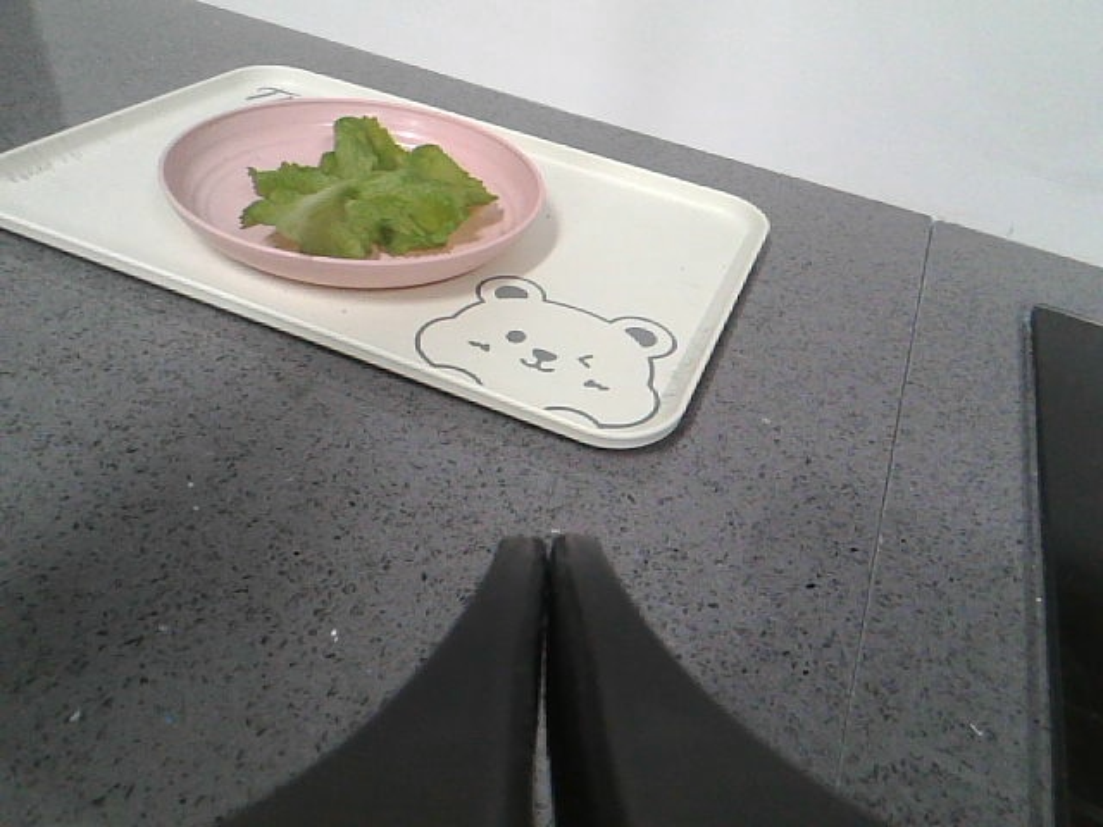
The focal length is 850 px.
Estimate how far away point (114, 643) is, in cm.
25.0
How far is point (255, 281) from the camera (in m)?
0.403
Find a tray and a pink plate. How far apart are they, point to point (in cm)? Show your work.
Tray: at (583, 335), depth ≈ 41.3 cm
Pink plate: at (204, 164), depth ≈ 46.4 cm
Offset in the image plane ≈ 22.4 cm
Depth offset = 46.4 − 41.3 = 5.1 cm
Total distance = √(offset in the image plane² + depth offset²) = √(22.4² + 5.1²) = 23.0 cm
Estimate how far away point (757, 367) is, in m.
0.415
